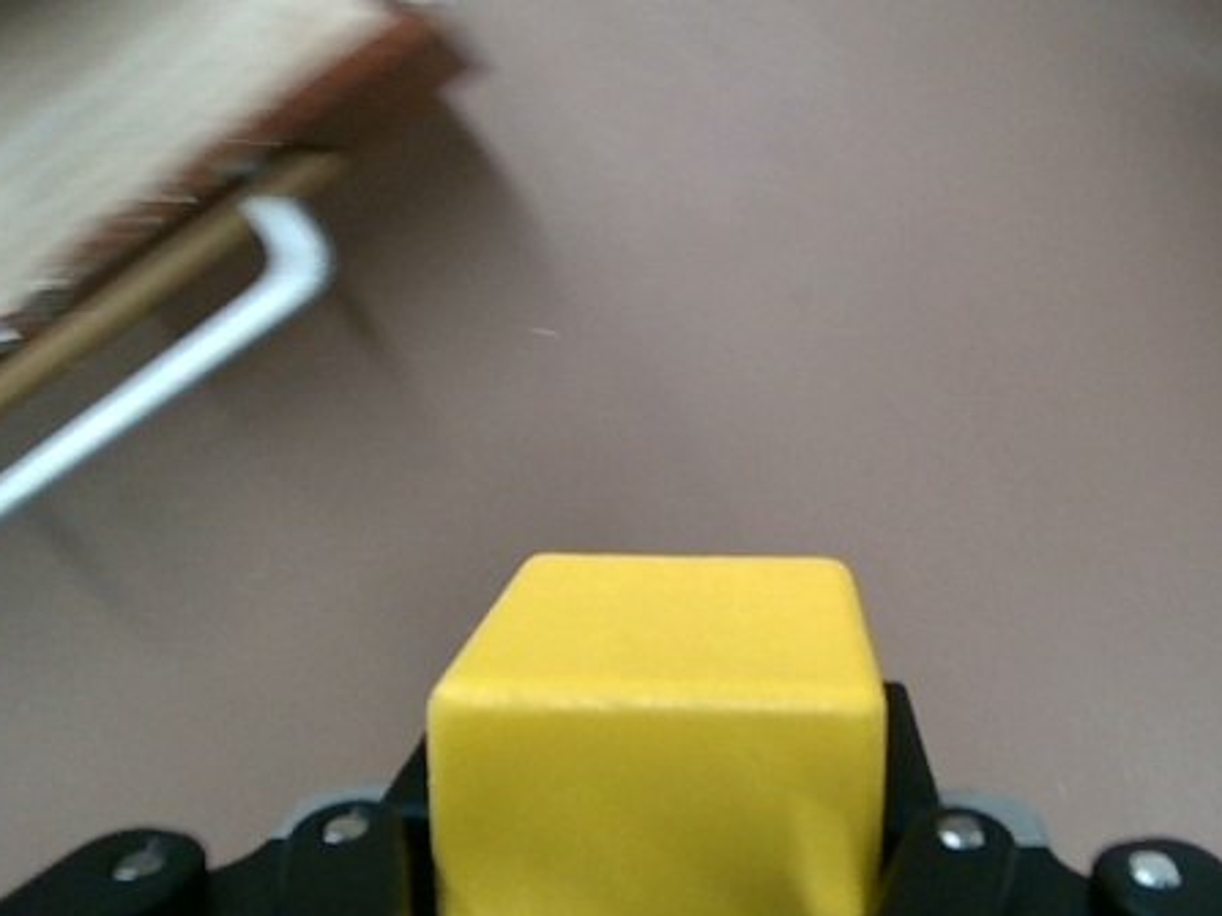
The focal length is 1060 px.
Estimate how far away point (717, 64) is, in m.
0.496
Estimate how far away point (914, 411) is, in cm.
50.4
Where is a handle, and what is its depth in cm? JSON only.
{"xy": [299, 255], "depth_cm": 34.9}
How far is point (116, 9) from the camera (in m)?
0.368
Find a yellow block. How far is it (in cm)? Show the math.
Location: (657, 731)
Opposite edges: (430, 780), (881, 780)
Apparent size = 881 − 430 = 451 px
True size ≈ 4.9 cm
Distance from the camera = focal length × true size ÷ apparent size = 1060 × 4.9 ÷ 451 = 11.5 cm
